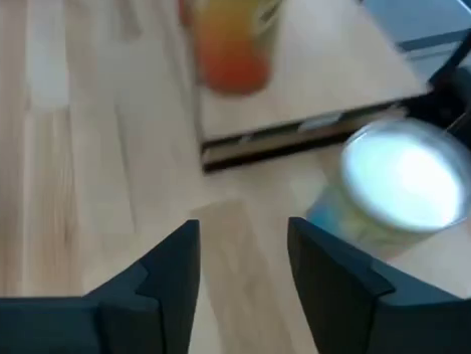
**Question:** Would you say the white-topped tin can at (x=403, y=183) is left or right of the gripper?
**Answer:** Right.

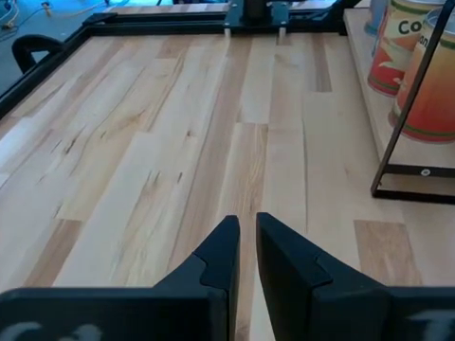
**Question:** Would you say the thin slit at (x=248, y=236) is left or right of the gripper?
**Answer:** Right.

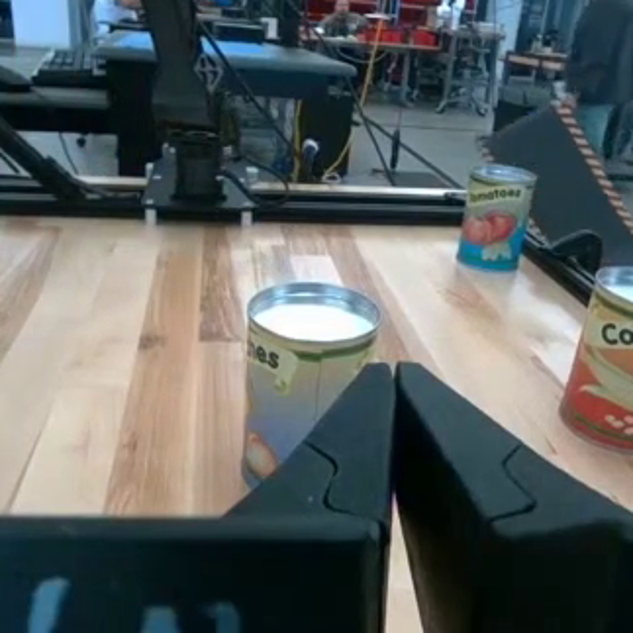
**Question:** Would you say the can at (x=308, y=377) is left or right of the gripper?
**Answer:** Left.

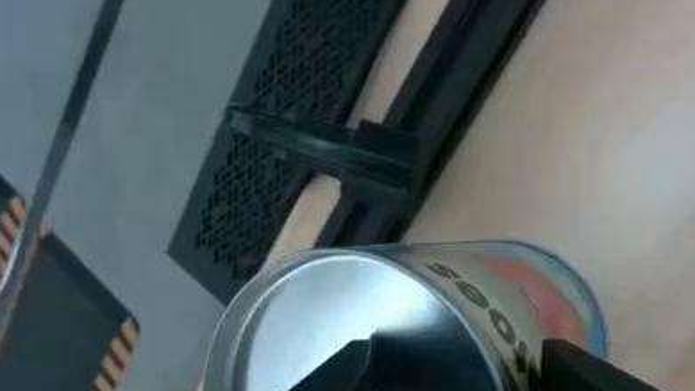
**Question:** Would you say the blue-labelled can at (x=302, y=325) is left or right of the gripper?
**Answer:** Left.

